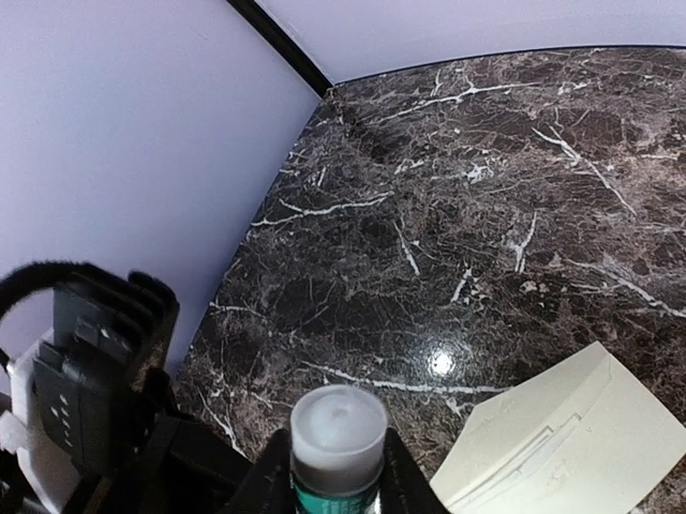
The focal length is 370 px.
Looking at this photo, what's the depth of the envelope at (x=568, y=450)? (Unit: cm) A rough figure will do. 22
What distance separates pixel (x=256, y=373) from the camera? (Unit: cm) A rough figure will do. 47
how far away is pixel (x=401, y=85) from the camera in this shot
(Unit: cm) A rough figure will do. 58
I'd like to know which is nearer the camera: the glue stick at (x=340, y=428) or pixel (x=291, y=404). glue stick at (x=340, y=428)
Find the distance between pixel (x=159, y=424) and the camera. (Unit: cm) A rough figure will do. 12
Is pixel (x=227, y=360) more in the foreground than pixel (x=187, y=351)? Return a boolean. True
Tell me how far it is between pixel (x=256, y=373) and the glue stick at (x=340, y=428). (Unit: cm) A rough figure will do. 43
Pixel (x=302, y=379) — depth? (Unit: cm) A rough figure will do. 42
